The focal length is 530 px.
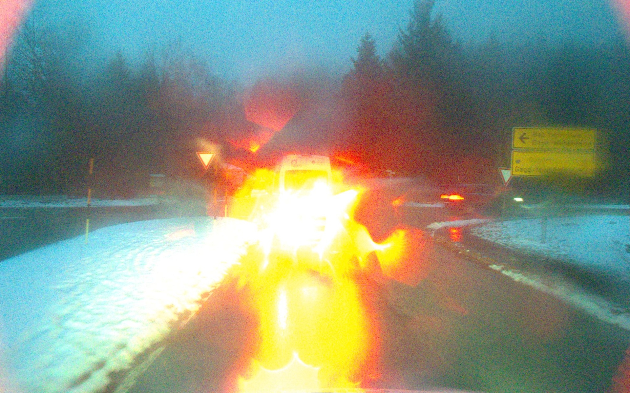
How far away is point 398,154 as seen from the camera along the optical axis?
5761 centimetres

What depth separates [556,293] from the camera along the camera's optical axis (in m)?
8.12

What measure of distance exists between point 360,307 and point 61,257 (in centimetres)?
617

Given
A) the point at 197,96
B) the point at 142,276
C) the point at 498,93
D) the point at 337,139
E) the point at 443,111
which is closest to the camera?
the point at 142,276

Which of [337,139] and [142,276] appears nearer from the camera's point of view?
[142,276]

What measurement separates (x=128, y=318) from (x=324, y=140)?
188 feet

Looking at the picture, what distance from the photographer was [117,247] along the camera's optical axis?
1131 cm

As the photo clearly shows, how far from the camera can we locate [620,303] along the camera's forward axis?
22.5ft

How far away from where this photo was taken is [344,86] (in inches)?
2353

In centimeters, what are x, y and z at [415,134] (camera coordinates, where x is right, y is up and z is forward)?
(1036, 608, 5775)

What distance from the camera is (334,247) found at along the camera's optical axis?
11.0 metres

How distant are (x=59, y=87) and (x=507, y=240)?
35539mm

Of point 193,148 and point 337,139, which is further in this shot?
point 337,139

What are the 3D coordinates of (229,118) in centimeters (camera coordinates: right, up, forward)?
(-401, 316, 2331)

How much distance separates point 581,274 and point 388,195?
36.6 metres

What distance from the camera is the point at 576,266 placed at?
35.6 feet

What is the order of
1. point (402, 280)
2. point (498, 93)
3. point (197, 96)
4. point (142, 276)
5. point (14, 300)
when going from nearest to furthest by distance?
point (14, 300) < point (142, 276) < point (402, 280) < point (498, 93) < point (197, 96)

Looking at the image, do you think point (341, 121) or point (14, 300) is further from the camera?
point (341, 121)

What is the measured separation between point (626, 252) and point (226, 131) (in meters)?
15.9

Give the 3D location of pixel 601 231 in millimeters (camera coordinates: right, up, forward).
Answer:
(11830, -1532, 22289)

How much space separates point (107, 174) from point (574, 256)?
4011 centimetres

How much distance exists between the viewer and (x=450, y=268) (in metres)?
11.0

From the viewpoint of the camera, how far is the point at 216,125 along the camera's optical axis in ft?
76.2
